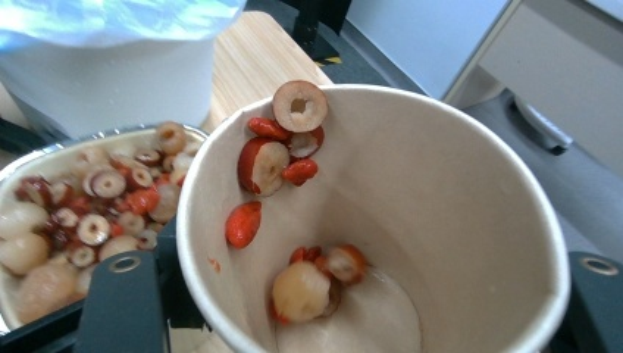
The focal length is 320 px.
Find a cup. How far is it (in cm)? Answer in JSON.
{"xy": [441, 183], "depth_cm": 10.0}
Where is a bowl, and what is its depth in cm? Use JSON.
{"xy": [80, 214], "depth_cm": 18.2}
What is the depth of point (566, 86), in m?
1.119
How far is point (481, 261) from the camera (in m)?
0.088
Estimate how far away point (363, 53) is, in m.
1.808
